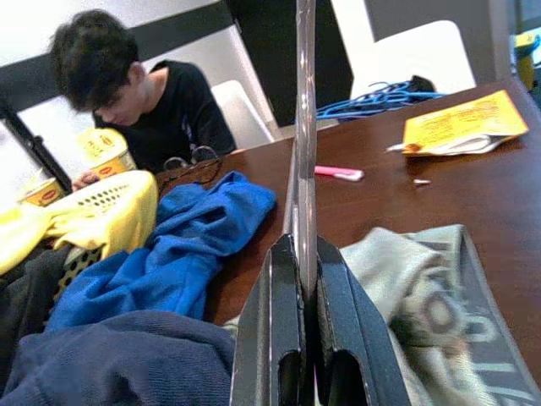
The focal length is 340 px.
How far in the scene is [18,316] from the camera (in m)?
0.257

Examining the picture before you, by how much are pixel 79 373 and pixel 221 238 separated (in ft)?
0.518

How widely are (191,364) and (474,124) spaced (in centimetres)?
36.1

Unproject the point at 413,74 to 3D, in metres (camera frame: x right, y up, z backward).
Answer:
(0.348, 0.302, -0.834)

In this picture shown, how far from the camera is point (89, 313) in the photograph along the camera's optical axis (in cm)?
24.4

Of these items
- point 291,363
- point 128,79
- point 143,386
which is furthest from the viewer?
point 128,79

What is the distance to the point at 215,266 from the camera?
1.017 feet

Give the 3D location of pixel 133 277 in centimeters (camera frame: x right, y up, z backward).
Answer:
(-10.8, -6.2, -28.0)

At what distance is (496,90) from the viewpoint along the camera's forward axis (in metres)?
0.431

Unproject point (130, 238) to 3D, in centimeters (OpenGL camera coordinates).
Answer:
(-13.0, -3.7, -32.7)

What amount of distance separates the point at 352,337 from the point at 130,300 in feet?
0.740

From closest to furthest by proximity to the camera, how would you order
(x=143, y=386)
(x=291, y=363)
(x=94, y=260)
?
(x=291, y=363) < (x=143, y=386) < (x=94, y=260)

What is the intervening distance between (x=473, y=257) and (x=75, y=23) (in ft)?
2.729

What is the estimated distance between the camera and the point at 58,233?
306mm

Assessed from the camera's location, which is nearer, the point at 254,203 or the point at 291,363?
the point at 291,363

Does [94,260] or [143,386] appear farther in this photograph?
[94,260]

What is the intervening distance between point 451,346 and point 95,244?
0.267 m

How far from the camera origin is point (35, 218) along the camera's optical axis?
13.55 inches

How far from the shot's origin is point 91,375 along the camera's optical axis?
6.84 inches

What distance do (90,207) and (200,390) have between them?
289 mm

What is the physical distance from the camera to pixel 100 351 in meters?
0.184

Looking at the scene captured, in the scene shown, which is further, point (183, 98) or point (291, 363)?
point (183, 98)

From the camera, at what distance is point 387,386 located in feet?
0.202
